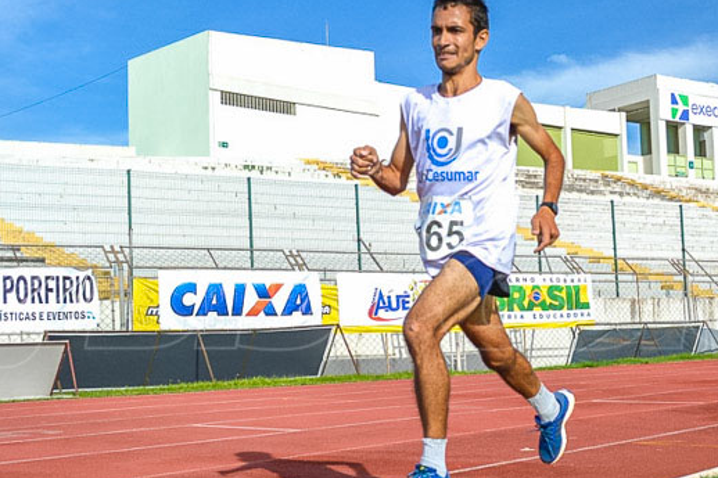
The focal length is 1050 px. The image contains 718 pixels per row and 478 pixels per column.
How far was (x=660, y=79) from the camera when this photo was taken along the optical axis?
5484cm

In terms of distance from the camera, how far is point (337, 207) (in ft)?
90.0

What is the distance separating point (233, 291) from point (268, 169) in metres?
16.6

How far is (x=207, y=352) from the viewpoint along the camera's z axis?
61.9 ft

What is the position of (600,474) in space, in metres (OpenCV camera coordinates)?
(1.39, 1.35, 5.87)

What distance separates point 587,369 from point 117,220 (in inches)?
460

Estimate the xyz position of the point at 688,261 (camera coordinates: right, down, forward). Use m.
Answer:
(9.43, 0.62, 29.35)

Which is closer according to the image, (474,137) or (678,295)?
(474,137)

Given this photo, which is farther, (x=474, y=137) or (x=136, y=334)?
(x=136, y=334)

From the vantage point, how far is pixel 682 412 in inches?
380

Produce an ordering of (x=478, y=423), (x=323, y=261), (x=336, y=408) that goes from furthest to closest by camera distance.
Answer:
(x=323, y=261) > (x=336, y=408) > (x=478, y=423)

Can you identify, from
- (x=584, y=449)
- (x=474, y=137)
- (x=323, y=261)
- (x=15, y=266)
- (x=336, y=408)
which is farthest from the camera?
(x=323, y=261)

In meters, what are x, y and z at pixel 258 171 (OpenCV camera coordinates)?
(-3.29, -2.23, 35.38)

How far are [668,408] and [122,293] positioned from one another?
12.0 meters

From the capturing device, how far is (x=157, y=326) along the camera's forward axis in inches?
736

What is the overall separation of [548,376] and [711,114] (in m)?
42.1

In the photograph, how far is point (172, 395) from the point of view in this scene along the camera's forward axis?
16.0 meters

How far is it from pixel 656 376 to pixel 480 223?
43.2 feet

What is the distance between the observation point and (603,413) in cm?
978

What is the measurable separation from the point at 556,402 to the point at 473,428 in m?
3.56

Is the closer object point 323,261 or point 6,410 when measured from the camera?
point 6,410

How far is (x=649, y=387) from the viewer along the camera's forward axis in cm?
1373

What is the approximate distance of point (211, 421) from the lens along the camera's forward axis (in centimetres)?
1044
